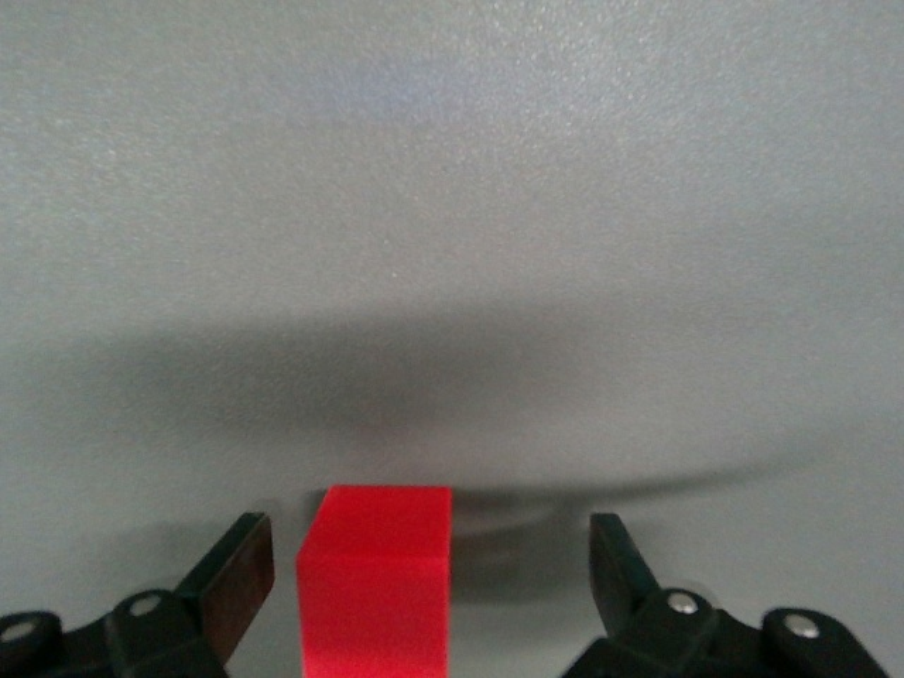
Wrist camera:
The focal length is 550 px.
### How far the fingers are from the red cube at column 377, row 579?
Close to 4.8 cm.

